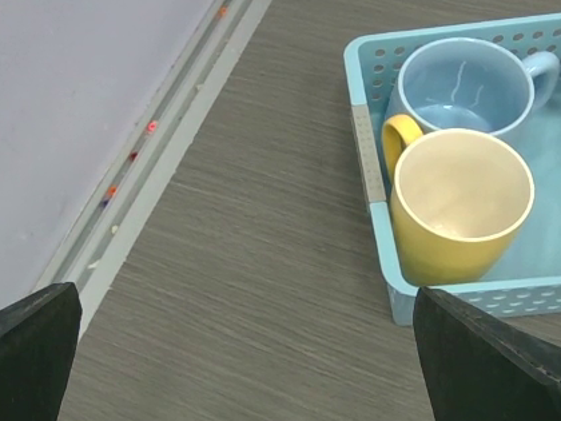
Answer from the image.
Looking at this photo, what's the depth of the spot at pixel (128, 142) in cm? Answer: 56.3
If I'm looking through this camera, how far away is the spot at pixel (98, 214) in cm? Answer: 52.3
How much distance separates the camera from the spot at pixel (396, 197) in cm? Answer: 34.6
the depth at the spot at pixel (231, 294) in cm? Answer: 43.2
Between the spot at pixel (440, 405) and the spot at pixel (460, 290), what's closest to the camera? Answer: spot at pixel (440, 405)
Can you tell how far the spot at pixel (7, 203) is from the camera in cm? Answer: 43.6
Determine the distance from the spot at pixel (231, 294) to the spot at pixel (7, 203). [cm] Answer: 18.7
